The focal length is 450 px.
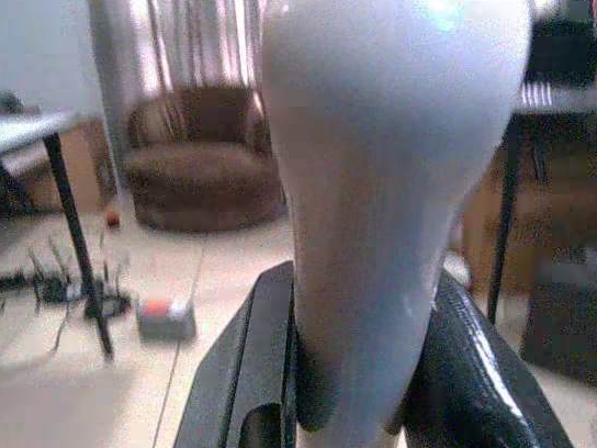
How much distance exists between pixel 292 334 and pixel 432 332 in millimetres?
22

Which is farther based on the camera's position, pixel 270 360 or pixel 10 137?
pixel 10 137

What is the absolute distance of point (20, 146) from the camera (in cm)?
88.7

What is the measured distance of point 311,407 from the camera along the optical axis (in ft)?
0.24

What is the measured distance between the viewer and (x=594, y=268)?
98.7 cm

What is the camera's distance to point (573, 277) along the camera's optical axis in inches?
38.73

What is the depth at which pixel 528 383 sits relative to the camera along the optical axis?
2.59 inches

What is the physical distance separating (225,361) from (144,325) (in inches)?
50.62

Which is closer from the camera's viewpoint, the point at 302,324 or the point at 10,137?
the point at 302,324

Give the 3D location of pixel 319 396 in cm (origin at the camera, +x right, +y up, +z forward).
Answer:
(0.3, -2.7, 7.0)

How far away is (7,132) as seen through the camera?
94.7 centimetres

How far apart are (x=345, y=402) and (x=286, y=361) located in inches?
0.44

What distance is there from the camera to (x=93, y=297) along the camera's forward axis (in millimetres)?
1138

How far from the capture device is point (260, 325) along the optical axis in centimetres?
7.1

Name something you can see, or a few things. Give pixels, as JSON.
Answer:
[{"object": "broom handle", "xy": [376, 187]}]

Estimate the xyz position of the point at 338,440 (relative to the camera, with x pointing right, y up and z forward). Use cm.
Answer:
(0.7, -3.6, 7.3)
